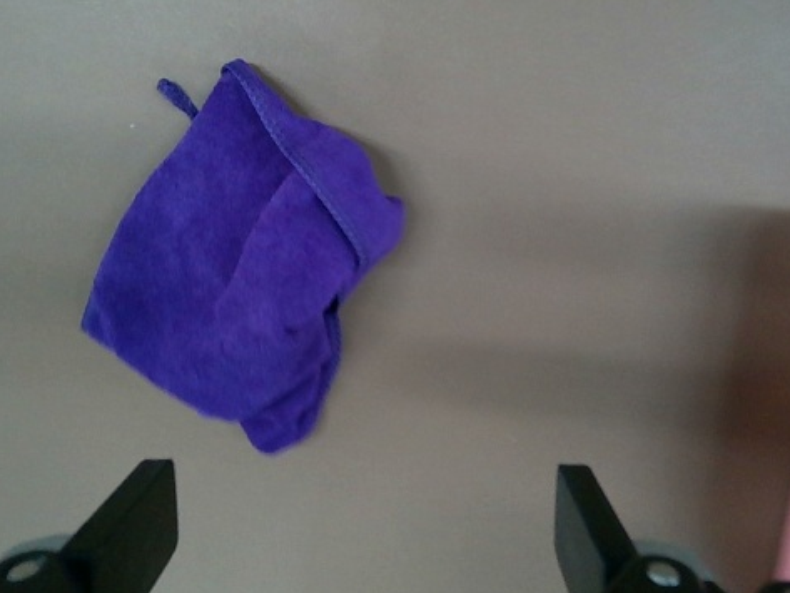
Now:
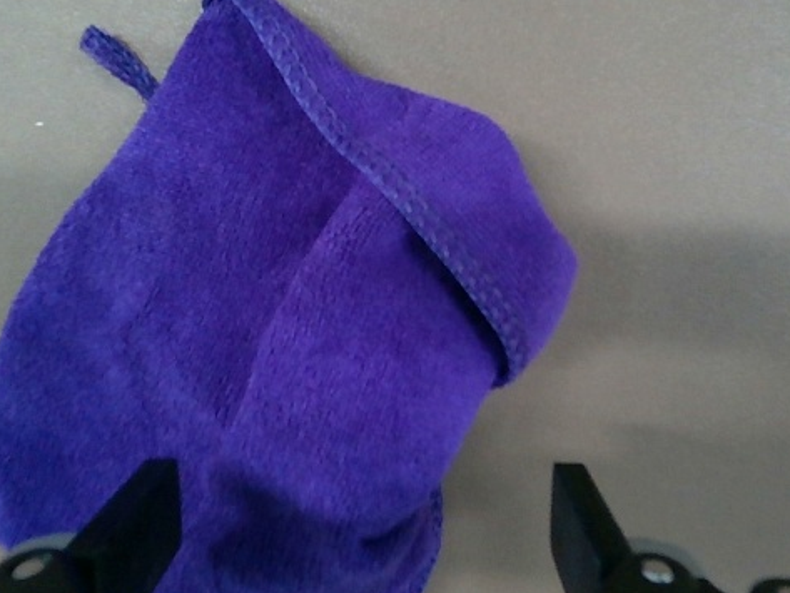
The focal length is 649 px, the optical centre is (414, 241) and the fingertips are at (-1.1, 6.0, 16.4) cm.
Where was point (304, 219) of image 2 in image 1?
[269, 185]
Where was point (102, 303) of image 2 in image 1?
[167, 222]
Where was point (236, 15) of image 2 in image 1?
[237, 82]
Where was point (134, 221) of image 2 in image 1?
[185, 182]
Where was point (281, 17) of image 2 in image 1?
[260, 86]
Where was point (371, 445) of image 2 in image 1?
[291, 288]
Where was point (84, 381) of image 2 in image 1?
[155, 262]
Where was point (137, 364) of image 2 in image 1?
[184, 253]
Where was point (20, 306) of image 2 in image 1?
[125, 222]
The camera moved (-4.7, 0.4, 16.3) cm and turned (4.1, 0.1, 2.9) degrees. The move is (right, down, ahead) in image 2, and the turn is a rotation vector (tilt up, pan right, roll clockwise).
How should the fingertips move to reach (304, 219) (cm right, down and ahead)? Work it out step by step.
Same point in image 1: (269, 185)
Lens distortion: small, but the point shifts too little to triangulate reliably
Depth ≈ 15.5 cm
Right of the camera = (x - centre x) × depth / focal length = (304 - 414) × 15.5 / 649 = -2.6 cm
Down from the camera = (y - centre y) × depth / focal length = (219 - 241) × 15.5 / 649 = -0.5 cm
From the fingertips = (right, down, depth) - fingertips = (-2.6, -0.5, 15.5) - (-1.1, 6.0, 16.4) = (-1.5, -6.5, -0.9) cm
Between the fingers? no
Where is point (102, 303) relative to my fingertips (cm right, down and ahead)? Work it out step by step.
Same point in image 1: (167, 222)
Lens distortion: small
Corrected for the turn = (167, 222) rotated by (-4.1, -0.1, -2.9) degrees = (166, 281)
Parallax in x = 166 - 102 = 64 px
Pixels from centre = 166 - 414 = -248 px
Depth = (focal length × move right - pixels from centre × move ahead) / parallax = (649 × (-4.7) - (-248) × 16.3) / 64 = (-3050.3 - (-4042.4)) / 64 = 992.1 / 64 = 15.5 cm
Right of the camera = (x - centre x) × depth / focal length = (102 - 414) × 15.5 / 649 = -7.5 cm
Down from the camera = (y - centre y) × depth / focal length = (303 - 241) × 15.5 / 649 = 1.5 cm
From the fingertips = (right, down, depth) - fingertips = (-7.5, 1.5, 15.5) - (-1.1, 6.0, 16.4) = (-6.4, -4.5, -0.9) cm
Between the fingers? no
